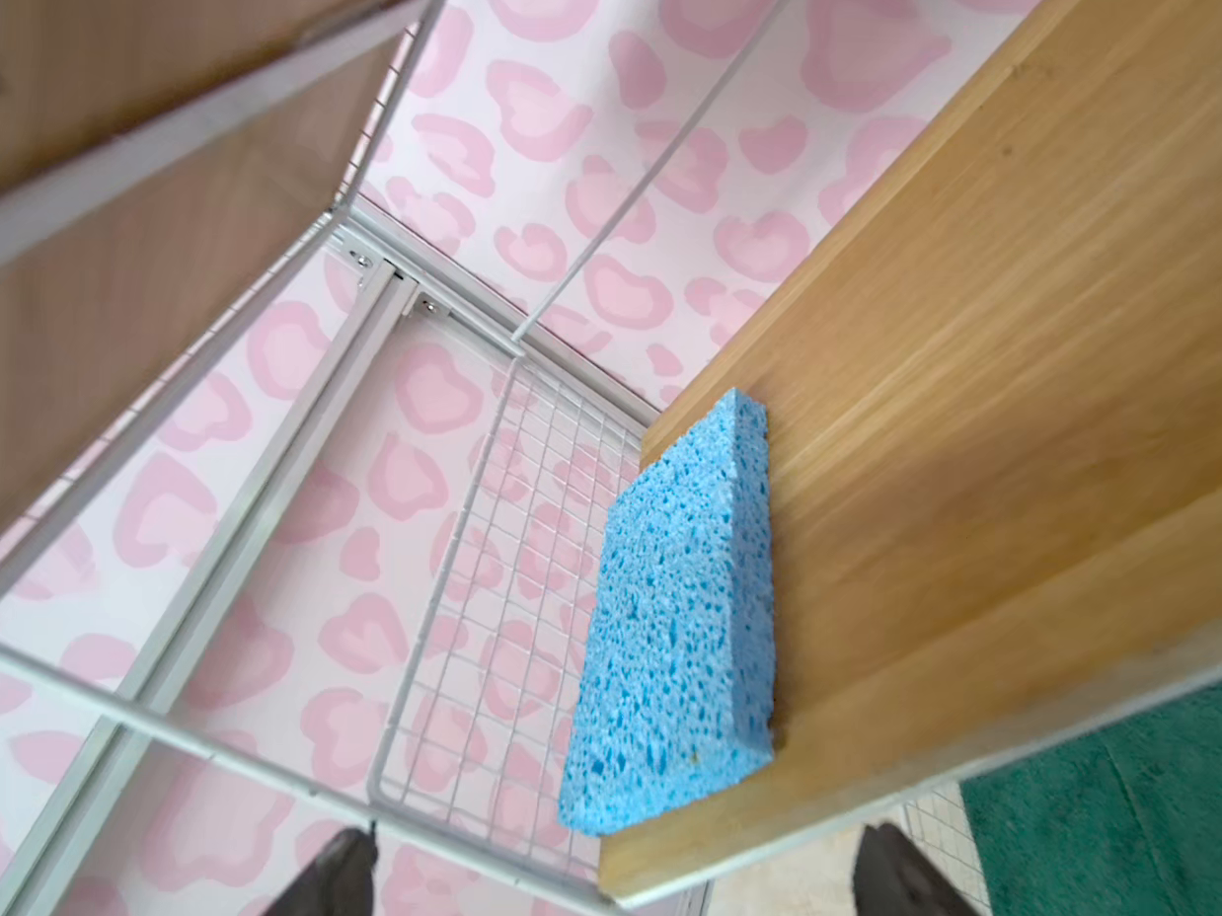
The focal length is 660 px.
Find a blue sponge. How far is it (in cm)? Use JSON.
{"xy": [671, 736], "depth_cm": 16.5}
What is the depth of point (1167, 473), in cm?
10.7
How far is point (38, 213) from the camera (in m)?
0.084
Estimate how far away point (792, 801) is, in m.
0.142
